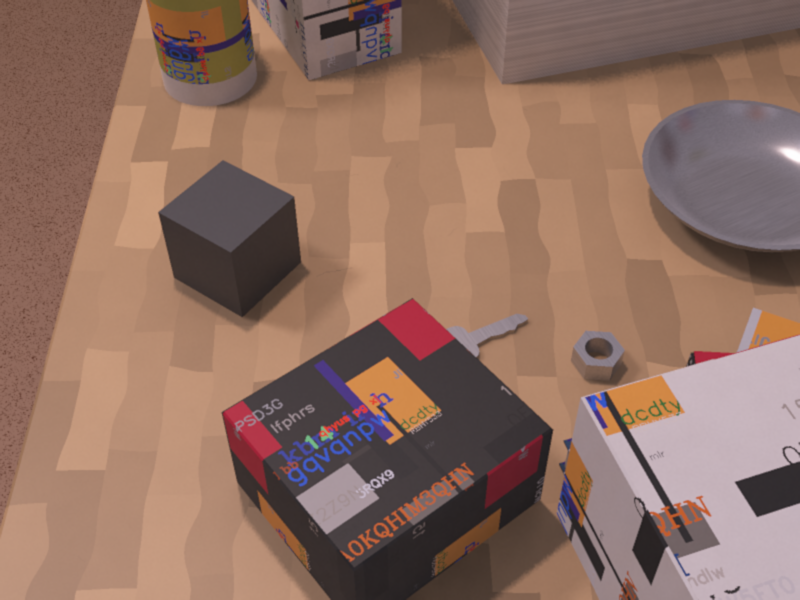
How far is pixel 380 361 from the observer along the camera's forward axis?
40.5cm

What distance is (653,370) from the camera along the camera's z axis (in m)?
0.465

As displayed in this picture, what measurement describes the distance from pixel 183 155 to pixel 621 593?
1.145 feet

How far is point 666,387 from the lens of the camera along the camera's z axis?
30.2cm

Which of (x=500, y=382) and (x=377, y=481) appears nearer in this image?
(x=377, y=481)

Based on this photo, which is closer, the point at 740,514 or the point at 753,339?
the point at 740,514

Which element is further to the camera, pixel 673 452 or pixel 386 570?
pixel 386 570

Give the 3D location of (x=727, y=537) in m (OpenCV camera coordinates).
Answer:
(0.084, 0.061, 0.271)

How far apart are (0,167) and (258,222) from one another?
1299 millimetres

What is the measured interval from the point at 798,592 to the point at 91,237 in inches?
14.74

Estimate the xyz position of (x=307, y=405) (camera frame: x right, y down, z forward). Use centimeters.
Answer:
(-3.4, 3.9, 39.1)

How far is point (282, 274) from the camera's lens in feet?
1.637

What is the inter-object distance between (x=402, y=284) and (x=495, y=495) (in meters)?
0.141

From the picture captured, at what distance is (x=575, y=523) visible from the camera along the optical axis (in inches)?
13.12

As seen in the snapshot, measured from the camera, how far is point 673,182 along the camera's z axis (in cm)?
53.6

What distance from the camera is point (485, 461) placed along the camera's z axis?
1.230 ft

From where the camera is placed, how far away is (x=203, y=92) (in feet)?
1.907
